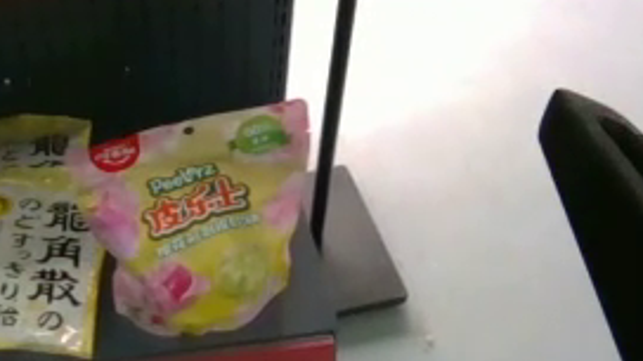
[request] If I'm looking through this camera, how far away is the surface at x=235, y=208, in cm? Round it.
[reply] The camera is 59 centimetres from the surface at x=235, y=208.
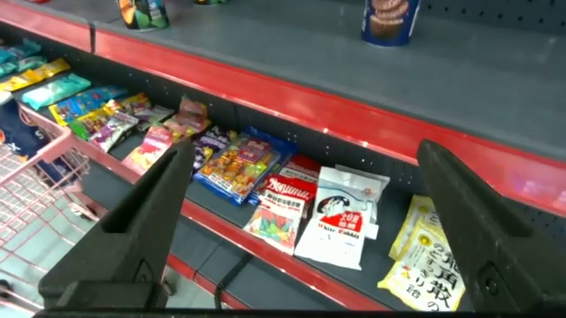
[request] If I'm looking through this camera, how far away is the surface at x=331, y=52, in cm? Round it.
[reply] The camera is 38 centimetres from the surface at x=331, y=52.
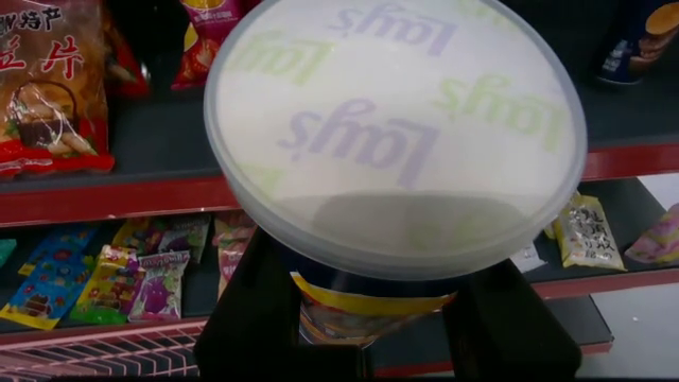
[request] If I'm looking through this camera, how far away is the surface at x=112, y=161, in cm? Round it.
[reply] The camera is 39 centimetres from the surface at x=112, y=161.
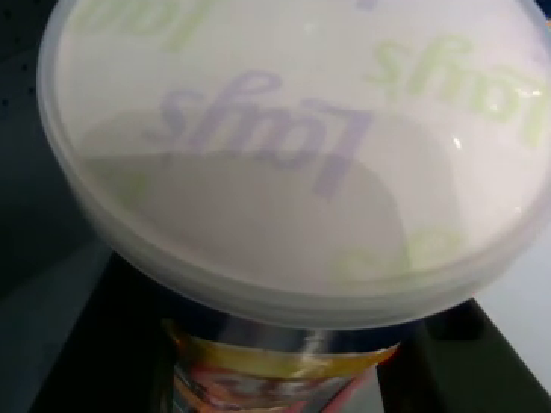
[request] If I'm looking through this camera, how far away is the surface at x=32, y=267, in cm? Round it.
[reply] The camera is 32 centimetres from the surface at x=32, y=267.
